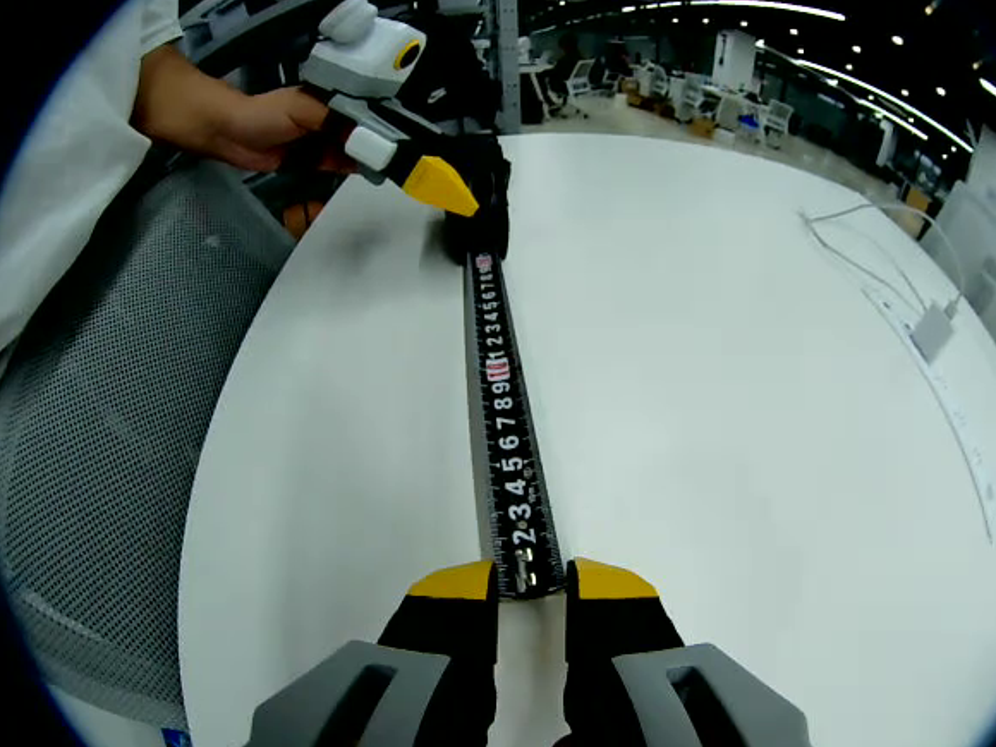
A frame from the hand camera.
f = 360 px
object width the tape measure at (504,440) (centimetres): 2.7
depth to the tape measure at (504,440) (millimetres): 157
